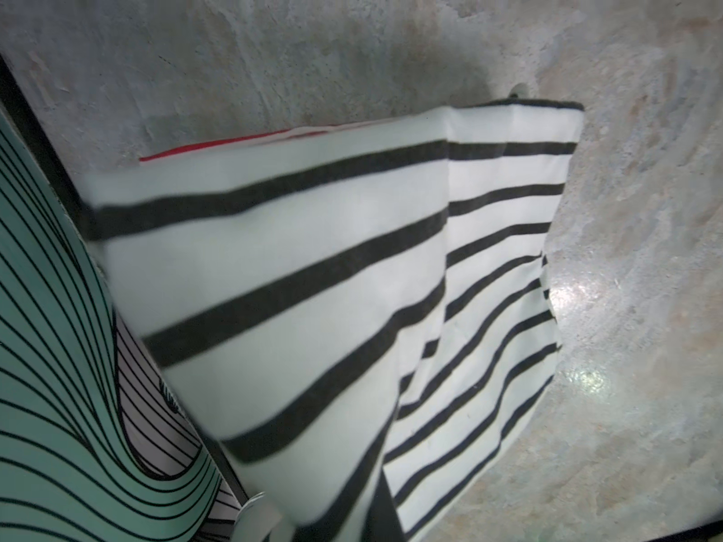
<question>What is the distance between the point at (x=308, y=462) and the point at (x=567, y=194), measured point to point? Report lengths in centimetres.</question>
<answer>22.7 centimetres</answer>
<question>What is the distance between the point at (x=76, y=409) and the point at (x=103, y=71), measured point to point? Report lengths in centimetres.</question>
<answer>20.0 centimetres</answer>
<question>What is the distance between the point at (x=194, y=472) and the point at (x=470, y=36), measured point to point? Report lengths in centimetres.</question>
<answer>38.8 centimetres</answer>
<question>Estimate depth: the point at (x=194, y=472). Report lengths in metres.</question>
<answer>0.276 metres</answer>
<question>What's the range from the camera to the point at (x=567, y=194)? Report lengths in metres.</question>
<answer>0.214 metres</answer>
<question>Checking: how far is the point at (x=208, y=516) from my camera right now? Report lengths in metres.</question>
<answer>0.277 metres</answer>
